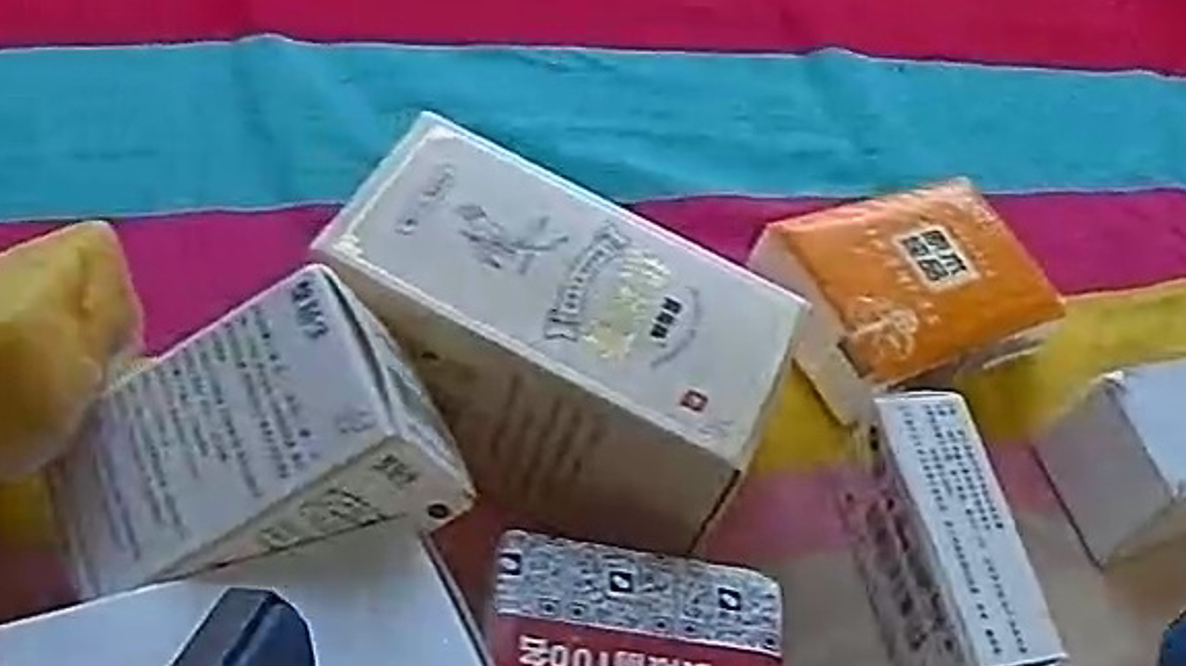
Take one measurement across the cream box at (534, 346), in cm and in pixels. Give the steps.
Physical size ≈ 9.5 cm
Edge pixels: (315, 237), (751, 454)
Size in pixels = sqrt((751 - 315)^2 + (454 - 237)^2) = 487 px
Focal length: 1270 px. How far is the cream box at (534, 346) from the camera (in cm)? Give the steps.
Depth = focal length * physical size / size in pixels = 1270 * 9.5 / 487 = 24.8 cm
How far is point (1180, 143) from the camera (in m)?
0.47
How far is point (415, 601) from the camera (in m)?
0.21
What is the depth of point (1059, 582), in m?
0.31
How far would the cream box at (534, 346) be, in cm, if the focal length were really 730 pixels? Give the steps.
Depth = focal length * physical size / size in pixels = 730 * 9.5 / 487 = 14.2 cm
